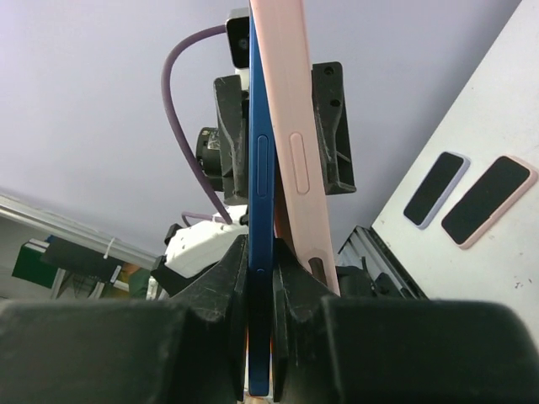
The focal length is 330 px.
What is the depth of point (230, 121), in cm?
23.3
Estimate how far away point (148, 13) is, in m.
0.624
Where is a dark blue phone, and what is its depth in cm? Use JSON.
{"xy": [259, 168], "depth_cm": 9.6}
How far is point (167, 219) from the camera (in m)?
0.793
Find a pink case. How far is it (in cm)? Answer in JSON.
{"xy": [295, 143], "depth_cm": 9.2}
